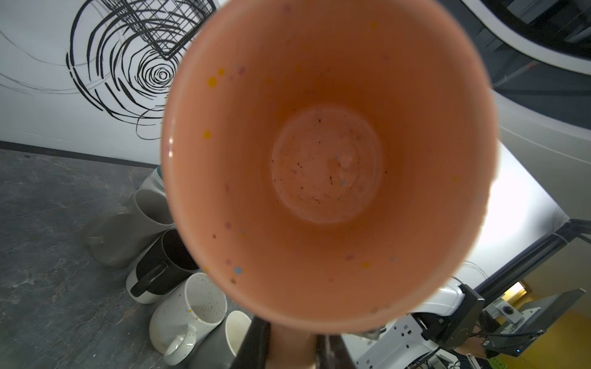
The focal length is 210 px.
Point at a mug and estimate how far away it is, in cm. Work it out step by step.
Position in the image: (187, 315)
Opposite edges: (165, 298), (204, 337)
Size in pixels = √((204 - 165)² + (337 - 298)²) = 55 px
Actual size ≈ 8.6 cm
Distance = focal length · actual size / size in pixels = 210 · 8.6 / 55 = 32.8 cm
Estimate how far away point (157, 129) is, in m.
0.602
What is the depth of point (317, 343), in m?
0.064
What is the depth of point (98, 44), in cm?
36.7
